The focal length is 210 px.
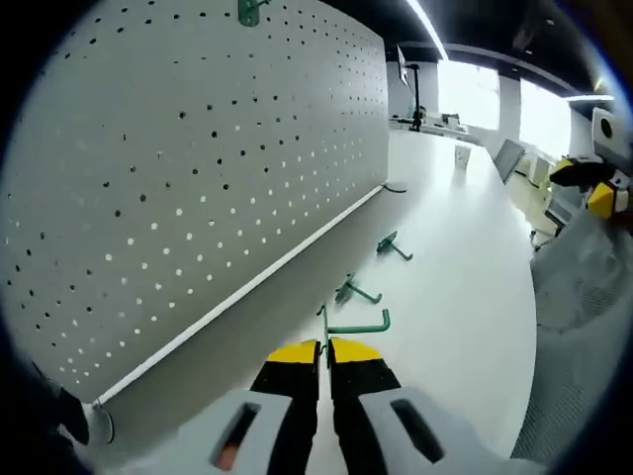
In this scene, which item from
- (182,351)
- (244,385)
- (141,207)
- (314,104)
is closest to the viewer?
(141,207)

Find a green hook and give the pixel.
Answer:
[354,330]

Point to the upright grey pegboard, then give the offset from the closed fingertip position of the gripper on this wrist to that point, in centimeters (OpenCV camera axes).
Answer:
[198,168], offset (-10.1, -11.2, 2.4)

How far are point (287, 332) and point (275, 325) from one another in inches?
0.65

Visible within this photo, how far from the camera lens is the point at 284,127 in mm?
203

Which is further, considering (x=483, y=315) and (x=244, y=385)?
(x=483, y=315)

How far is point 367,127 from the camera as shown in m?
0.337

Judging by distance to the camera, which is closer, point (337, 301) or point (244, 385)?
point (244, 385)

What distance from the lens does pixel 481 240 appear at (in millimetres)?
279

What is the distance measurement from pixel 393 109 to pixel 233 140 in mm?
5473

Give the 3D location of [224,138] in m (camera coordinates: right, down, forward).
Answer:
(-0.086, -0.092, 0.156)

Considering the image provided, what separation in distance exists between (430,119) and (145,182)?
4159 millimetres

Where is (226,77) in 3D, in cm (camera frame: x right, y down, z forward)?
(-8.2, -14.5, 12.9)

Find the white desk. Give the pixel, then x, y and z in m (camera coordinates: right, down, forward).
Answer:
[465, 297], at (0.172, 0.066, 0.199)

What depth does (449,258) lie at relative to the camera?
256mm

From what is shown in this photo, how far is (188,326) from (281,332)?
0.106 metres

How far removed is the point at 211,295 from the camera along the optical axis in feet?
0.654

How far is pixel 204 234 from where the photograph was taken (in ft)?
0.573

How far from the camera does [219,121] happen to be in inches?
5.71

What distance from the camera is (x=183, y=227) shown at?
0.155 meters
